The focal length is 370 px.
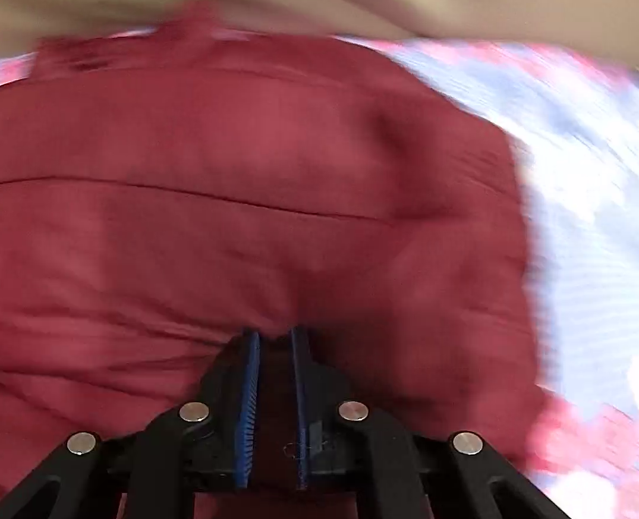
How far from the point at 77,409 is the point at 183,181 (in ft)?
0.295

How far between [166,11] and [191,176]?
0.758ft

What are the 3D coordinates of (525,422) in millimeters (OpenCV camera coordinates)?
(67, 51, 96)

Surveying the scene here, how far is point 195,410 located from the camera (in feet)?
0.240

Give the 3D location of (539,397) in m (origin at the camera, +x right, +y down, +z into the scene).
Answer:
(0.075, 0.046, 0.101)

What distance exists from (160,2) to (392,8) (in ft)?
0.620

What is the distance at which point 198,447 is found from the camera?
0.067 metres

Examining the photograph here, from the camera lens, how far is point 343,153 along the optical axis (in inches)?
5.10

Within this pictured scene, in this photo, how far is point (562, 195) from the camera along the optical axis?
17.0cm

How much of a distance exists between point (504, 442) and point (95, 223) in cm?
15.5

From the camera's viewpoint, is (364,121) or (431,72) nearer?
(364,121)

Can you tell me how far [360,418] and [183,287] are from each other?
7.2 cm

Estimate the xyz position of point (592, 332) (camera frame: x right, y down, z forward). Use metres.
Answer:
(0.126, 0.033, 0.131)

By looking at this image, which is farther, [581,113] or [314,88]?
[581,113]

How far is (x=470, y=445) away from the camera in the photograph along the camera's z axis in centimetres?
6.7

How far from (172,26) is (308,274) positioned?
209 mm

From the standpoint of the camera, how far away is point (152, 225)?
4.61 inches

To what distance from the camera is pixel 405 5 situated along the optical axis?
225 mm

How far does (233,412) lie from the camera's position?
7.6cm

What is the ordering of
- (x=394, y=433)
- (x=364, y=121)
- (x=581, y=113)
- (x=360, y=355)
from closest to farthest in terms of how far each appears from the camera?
(x=394, y=433)
(x=360, y=355)
(x=364, y=121)
(x=581, y=113)

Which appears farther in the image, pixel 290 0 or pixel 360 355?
pixel 290 0

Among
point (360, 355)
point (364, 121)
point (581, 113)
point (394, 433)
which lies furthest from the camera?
point (581, 113)

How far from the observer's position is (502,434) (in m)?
0.092
